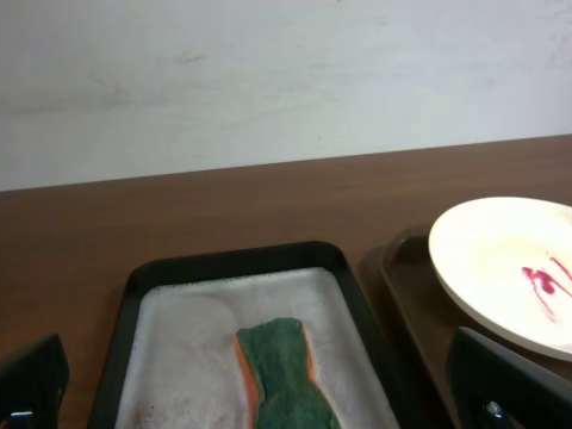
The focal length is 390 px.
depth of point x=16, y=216 about 20.1 in
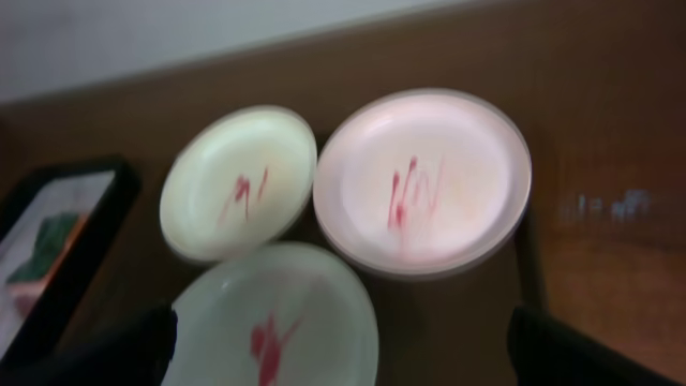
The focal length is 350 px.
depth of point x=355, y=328 about 10.2 in
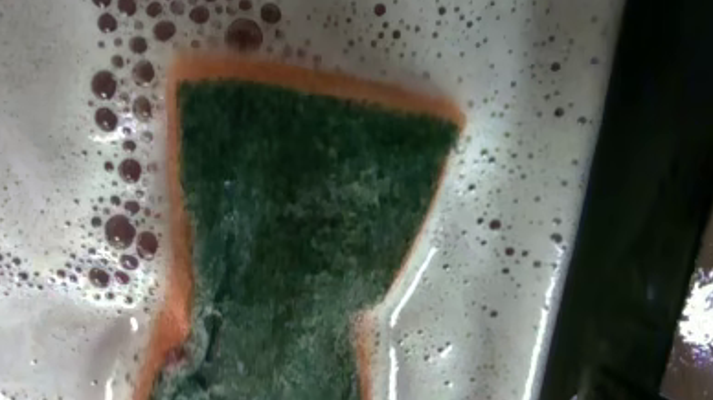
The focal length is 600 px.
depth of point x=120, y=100 about 4.4 in
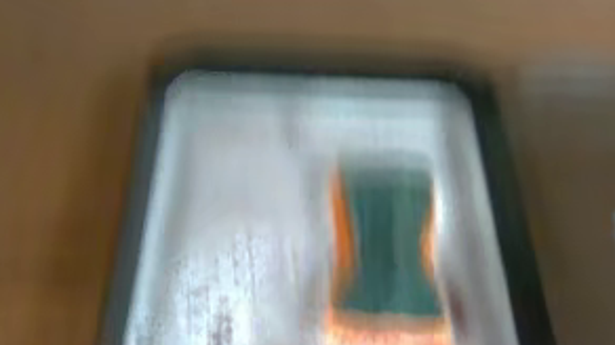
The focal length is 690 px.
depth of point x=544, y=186 about 15.0 in
